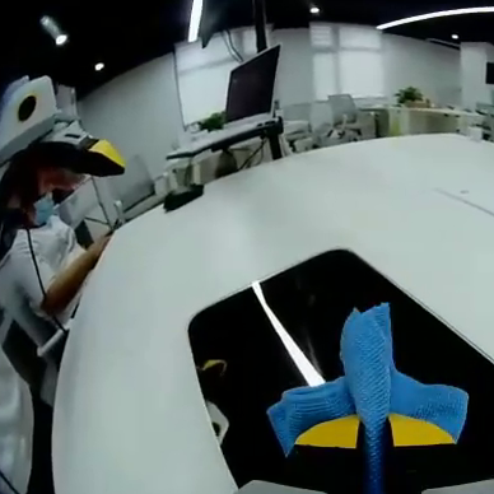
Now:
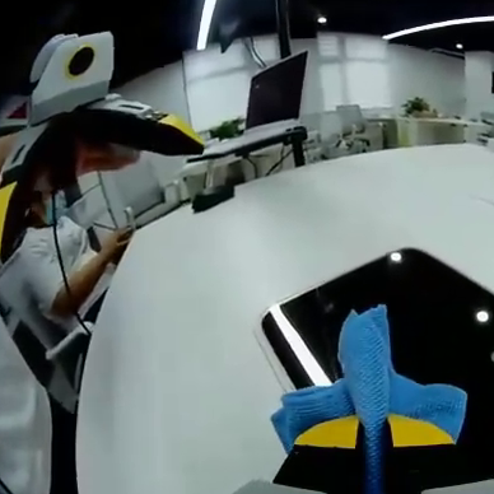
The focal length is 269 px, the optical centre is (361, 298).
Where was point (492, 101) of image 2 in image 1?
[485, 91]
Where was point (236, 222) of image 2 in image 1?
[199, 222]
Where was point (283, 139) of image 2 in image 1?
[258, 133]
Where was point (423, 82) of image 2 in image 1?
[417, 71]
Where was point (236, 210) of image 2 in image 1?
[205, 208]
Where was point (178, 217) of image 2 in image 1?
[153, 216]
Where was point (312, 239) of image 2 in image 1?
[259, 240]
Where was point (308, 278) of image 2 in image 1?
[244, 281]
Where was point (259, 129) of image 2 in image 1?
[237, 123]
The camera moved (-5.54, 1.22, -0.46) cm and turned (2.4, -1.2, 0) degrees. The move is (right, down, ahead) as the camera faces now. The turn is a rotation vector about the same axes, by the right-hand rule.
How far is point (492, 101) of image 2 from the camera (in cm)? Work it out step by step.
Same point in image 1: (485, 91)
Lens distortion: too large to triangulate
Depth by eye ≈ 388.3 cm
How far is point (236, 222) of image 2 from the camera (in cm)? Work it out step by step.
Same point in image 1: (199, 222)
Lens distortion: too large to triangulate
Depth by eye ≈ 37.6 cm
